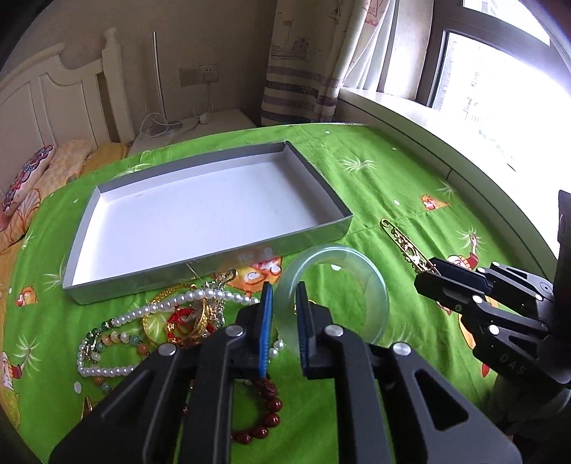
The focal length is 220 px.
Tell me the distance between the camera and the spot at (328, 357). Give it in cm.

6.9

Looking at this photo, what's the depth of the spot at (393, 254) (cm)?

21.3

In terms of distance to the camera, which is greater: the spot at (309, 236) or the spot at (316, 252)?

spot at (309, 236)

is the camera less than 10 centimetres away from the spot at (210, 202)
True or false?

False.

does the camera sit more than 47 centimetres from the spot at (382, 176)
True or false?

False.

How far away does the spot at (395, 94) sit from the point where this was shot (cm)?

62.3

